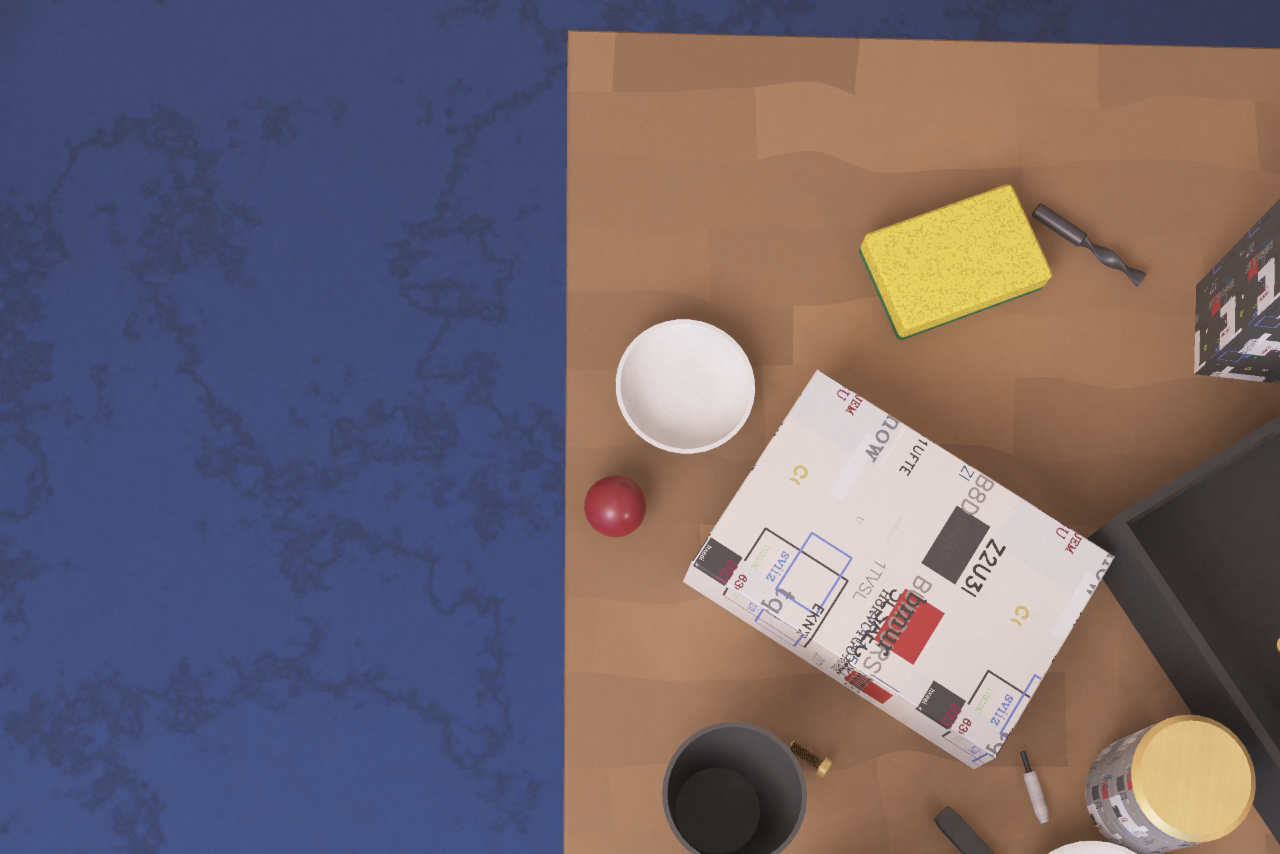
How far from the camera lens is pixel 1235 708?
1300mm

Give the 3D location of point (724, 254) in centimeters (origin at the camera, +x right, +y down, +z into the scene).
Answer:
(5.7, -11.5, 143.2)

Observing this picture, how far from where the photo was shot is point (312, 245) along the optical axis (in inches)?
91.09

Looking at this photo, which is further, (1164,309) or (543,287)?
(543,287)

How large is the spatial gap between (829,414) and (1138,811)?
303 mm

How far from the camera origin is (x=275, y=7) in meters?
2.385

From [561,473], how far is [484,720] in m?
0.273

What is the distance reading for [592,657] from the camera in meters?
1.354

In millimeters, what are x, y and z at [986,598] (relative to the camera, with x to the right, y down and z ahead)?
(213, 105, 1315)

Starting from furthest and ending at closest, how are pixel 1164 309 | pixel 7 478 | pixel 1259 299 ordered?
1. pixel 7 478
2. pixel 1164 309
3. pixel 1259 299

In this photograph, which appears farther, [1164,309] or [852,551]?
[1164,309]

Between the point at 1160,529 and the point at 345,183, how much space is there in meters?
1.195

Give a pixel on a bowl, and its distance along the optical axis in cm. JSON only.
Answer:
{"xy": [685, 386], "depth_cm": 140.1}

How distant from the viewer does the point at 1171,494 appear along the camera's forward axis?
133.2 cm

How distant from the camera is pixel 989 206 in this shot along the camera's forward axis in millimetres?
1424

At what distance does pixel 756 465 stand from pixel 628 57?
319mm

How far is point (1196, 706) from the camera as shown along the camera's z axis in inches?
53.40

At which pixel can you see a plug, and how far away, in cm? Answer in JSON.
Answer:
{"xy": [1035, 791], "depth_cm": 134.1}

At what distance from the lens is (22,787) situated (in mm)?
2142
